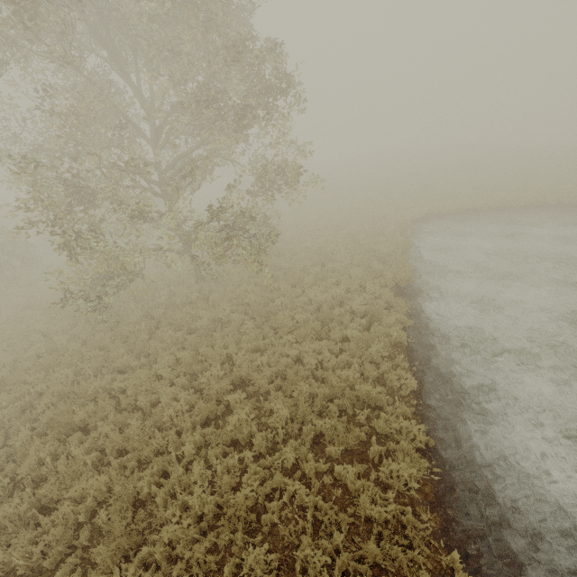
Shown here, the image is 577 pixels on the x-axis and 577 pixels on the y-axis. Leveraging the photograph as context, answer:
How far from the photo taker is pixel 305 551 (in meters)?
4.43

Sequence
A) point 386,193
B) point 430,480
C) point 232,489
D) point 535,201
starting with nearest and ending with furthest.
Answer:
point 430,480 < point 232,489 < point 535,201 < point 386,193

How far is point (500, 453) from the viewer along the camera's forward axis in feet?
19.4

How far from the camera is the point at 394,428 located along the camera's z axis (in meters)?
6.38

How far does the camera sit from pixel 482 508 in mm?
5137

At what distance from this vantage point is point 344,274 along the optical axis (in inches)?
504

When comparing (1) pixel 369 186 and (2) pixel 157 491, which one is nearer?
(2) pixel 157 491

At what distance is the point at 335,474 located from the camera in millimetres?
5789

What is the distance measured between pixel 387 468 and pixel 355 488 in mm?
756

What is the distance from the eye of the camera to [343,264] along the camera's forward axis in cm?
1366

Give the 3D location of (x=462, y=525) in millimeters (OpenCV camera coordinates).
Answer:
(2973, 4053, 4941)

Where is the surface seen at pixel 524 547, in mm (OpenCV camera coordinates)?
(3789, 4166, 4637)

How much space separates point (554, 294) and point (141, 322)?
15236mm

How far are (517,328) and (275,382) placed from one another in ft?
25.5

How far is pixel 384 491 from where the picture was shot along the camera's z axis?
5512 millimetres

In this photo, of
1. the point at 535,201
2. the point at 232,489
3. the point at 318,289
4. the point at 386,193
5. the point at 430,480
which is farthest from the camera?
the point at 386,193

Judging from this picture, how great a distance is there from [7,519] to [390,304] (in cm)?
1134

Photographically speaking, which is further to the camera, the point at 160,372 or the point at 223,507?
the point at 160,372

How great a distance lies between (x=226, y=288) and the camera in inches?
524

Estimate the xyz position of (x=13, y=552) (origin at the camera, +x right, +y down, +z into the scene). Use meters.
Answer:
(-5.00, 4.80, 5.25)

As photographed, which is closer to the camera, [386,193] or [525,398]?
[525,398]

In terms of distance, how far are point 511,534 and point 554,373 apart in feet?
15.1

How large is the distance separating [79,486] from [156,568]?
2.37 metres
